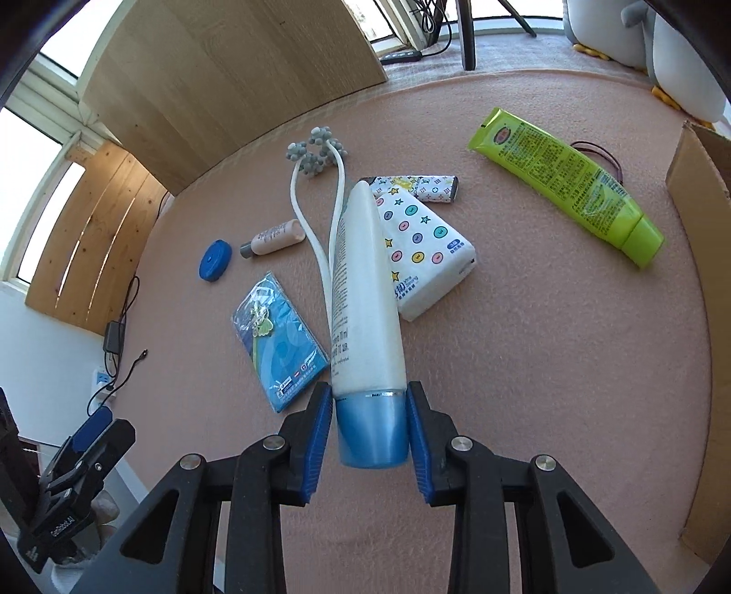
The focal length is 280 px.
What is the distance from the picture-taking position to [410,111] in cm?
23.4

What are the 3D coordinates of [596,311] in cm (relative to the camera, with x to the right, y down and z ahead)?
(12.7, -0.3, 11.8)

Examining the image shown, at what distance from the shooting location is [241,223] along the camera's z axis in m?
0.300

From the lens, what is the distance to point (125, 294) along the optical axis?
1.569 feet

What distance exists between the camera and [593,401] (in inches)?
4.20

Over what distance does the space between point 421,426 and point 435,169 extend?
7.48 inches

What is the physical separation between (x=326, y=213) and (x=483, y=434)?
0.678 feet

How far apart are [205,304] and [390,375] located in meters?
0.264

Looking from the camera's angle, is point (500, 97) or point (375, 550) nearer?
point (375, 550)

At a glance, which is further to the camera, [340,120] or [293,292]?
[340,120]

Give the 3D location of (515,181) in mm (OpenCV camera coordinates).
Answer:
(104, -95, 162)

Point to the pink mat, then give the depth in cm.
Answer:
(525, 357), 13.2 cm

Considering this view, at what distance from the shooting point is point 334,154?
21.2 cm

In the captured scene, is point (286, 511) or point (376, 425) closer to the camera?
point (376, 425)

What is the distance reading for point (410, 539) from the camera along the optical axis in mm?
124

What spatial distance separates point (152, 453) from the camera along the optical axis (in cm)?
26.9

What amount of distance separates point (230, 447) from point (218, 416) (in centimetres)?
3.2

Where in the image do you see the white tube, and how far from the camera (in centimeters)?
[365,292], 11.9 centimeters

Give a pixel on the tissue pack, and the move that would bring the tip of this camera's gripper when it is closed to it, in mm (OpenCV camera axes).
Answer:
(429, 246), offset (32, -74, 16)

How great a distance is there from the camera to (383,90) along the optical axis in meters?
0.273

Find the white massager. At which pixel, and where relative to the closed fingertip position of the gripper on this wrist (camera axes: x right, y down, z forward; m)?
(311, 162), offset (-0.054, -0.186, 0.111)
